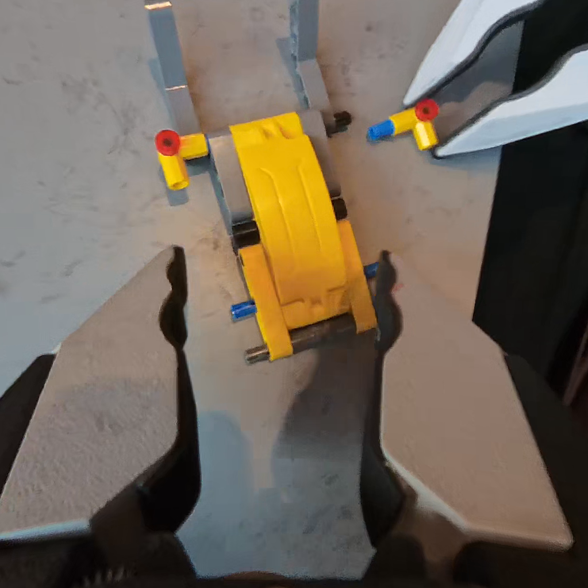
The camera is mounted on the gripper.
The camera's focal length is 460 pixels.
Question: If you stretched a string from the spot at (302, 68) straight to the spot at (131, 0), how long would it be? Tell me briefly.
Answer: Best guess: 6.6 cm.

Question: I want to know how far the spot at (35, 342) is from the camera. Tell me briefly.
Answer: Somewhere near 14.8 cm.

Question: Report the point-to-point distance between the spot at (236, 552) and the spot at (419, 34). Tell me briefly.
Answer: My estimate is 20.5 cm.

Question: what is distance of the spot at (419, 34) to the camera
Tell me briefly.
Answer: 18.7 cm.

